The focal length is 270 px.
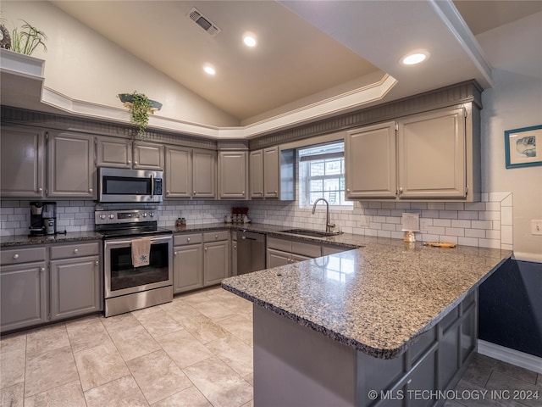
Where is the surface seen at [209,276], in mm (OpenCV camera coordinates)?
(-897, 1070, 3932)

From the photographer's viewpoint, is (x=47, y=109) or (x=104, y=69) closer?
(x=47, y=109)

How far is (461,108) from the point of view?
2.19 meters

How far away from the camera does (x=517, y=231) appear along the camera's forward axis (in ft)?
7.10

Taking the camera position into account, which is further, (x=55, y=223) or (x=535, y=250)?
(x=55, y=223)

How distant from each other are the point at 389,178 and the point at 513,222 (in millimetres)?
1010

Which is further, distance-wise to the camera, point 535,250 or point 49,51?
point 49,51

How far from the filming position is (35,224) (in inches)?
119

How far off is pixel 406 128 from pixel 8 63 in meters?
3.26

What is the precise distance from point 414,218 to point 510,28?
1726mm

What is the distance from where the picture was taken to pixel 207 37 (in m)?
3.18

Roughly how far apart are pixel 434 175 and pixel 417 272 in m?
1.19

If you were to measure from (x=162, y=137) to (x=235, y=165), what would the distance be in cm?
115

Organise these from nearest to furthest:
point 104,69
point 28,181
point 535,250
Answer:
point 535,250, point 28,181, point 104,69

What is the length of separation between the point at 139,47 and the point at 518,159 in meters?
4.43

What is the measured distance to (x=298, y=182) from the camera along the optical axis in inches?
160

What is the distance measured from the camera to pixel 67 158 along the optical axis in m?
3.08

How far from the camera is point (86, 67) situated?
137 inches

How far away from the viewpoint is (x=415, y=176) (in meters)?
2.45

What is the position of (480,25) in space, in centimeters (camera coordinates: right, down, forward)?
(175, -148, 225)

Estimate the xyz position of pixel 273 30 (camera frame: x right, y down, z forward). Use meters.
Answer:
(0.02, -1.80, 2.80)

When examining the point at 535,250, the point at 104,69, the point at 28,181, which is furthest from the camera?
the point at 104,69

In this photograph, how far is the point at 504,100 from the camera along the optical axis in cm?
223
